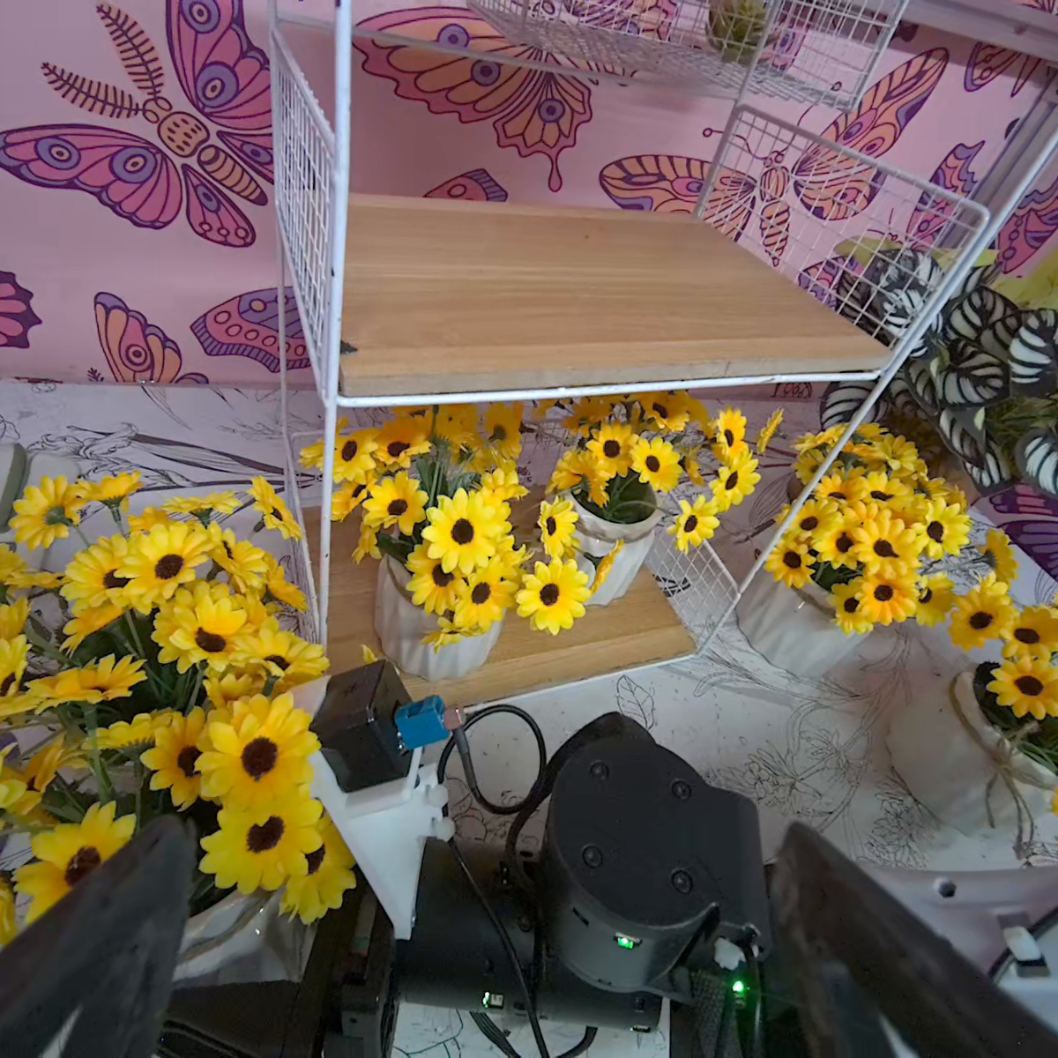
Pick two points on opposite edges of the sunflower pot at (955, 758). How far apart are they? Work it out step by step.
Physical size ≈ 7.4 cm
Edges: (918, 801), (1002, 736)
Size in the image = √((1002 - 918)² + (801 - 736)²) = 106 px
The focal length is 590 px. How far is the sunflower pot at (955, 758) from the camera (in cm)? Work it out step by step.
Distance = focal length · physical size / size in the image = 590 · 7.4 / 106 = 41.2 cm
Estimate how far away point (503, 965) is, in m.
0.226
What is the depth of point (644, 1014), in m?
0.214
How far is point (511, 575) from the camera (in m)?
0.319
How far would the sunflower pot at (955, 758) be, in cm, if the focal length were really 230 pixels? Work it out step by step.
Distance = focal length · physical size / size in the image = 230 · 7.4 / 106 = 16.1 cm
